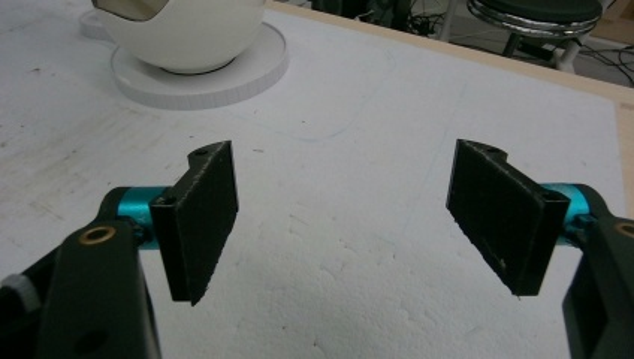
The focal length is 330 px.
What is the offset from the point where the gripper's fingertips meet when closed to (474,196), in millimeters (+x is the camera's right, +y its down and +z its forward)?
(38, -1, -15)

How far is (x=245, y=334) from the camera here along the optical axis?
0.501ft

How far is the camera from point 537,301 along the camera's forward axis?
16.6 centimetres

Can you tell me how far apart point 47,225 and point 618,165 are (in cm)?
38.5

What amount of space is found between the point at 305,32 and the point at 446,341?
13.49 inches

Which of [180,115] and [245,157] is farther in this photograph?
[180,115]

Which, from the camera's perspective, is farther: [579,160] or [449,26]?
[449,26]

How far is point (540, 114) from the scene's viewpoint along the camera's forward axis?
0.277 meters

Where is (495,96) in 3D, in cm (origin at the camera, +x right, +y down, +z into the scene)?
(16.2, -7.5, 29.3)

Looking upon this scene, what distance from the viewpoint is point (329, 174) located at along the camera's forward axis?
0.224 meters

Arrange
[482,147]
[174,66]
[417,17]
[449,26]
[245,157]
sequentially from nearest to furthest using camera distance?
[482,147] < [245,157] < [174,66] < [449,26] < [417,17]

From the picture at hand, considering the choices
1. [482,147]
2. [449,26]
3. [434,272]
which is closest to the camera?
[482,147]

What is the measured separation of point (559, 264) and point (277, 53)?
0.277 m

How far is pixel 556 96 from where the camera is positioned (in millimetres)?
296

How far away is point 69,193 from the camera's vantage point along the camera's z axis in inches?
8.16

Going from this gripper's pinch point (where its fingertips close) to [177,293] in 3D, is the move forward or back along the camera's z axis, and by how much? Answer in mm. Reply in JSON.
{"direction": "back", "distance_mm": 34}

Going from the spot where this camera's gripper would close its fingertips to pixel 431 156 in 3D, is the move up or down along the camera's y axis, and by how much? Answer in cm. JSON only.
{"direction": "up", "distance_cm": 2.3}

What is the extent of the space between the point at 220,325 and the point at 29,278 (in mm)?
104

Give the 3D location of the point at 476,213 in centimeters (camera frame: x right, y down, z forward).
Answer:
(4.8, 1.0, 9.7)

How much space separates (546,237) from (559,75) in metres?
0.349

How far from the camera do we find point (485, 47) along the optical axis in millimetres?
1813

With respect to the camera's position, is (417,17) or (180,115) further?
(417,17)

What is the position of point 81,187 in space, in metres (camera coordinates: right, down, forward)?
(-0.154, 0.006, 0.211)

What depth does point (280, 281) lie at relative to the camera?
0.171 m

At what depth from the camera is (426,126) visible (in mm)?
262

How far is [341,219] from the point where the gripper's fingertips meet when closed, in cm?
8.8

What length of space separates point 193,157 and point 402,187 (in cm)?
15.4
